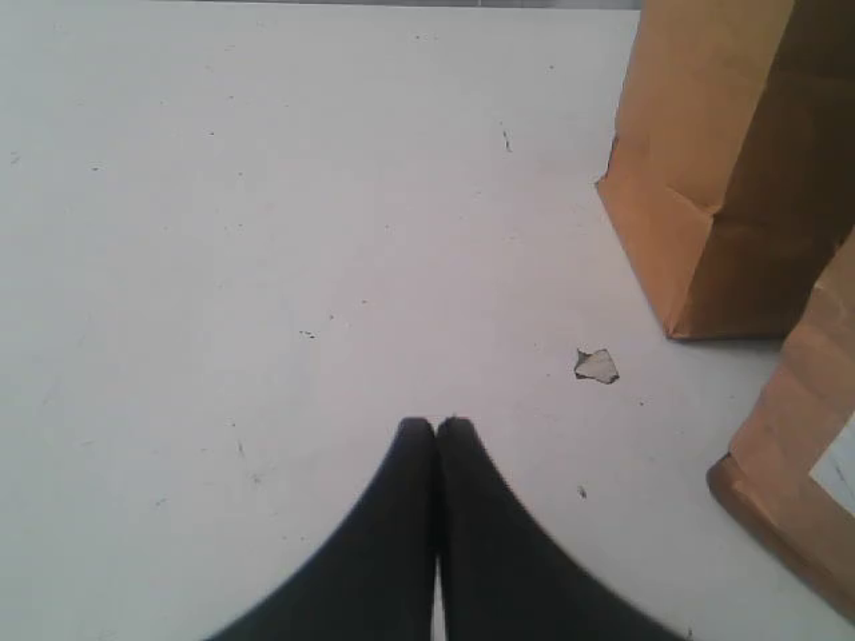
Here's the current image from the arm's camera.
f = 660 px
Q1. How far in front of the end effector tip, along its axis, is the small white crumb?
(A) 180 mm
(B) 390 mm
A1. A

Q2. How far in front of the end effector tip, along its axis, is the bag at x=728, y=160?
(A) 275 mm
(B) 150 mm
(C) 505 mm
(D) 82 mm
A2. B

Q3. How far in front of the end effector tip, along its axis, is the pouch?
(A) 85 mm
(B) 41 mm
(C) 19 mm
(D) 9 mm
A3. A

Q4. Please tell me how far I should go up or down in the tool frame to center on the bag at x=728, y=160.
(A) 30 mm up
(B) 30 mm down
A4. A

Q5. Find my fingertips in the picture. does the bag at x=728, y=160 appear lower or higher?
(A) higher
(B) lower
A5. A

